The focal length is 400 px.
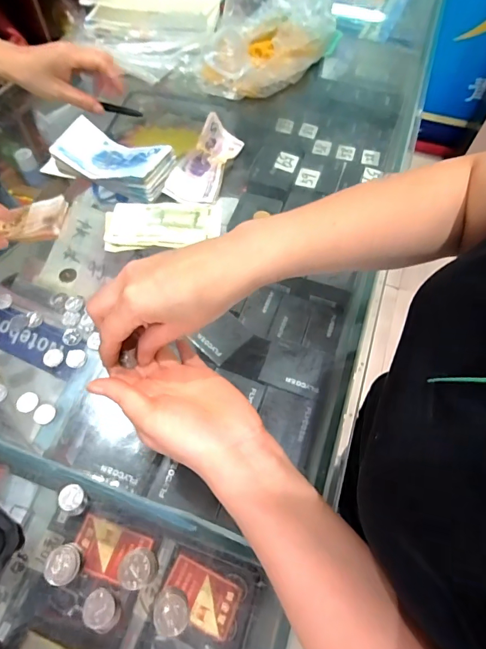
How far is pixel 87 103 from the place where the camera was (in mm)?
558

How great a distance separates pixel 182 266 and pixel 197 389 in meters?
0.10

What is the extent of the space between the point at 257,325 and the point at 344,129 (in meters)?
0.46

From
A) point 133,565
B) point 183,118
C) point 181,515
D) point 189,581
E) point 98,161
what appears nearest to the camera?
point 133,565

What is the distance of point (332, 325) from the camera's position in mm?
527

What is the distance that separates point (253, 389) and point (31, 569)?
315mm

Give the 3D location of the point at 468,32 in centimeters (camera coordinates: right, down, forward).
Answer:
(91.4, -118.1, 160.8)

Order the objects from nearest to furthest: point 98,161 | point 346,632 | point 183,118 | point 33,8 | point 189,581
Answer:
point 346,632
point 189,581
point 98,161
point 183,118
point 33,8

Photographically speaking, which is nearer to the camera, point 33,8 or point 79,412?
point 79,412

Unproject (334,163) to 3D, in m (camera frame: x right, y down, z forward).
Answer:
(0.136, -0.239, 0.589)

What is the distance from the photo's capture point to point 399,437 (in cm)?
22.7

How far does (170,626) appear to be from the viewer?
0.27 metres

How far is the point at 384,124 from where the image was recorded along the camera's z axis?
2.393 ft

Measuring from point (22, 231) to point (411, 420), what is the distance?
416 mm

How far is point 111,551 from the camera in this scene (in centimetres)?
45.3

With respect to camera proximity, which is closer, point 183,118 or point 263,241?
point 263,241

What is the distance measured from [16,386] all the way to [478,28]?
82.24 inches

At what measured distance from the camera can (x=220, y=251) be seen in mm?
280

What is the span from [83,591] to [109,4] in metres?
0.85

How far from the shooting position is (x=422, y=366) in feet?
0.79

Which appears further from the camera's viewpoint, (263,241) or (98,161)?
(98,161)

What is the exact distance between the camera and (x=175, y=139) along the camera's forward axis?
2.682 feet

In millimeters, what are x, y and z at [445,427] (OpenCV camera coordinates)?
(108, 55, 211)
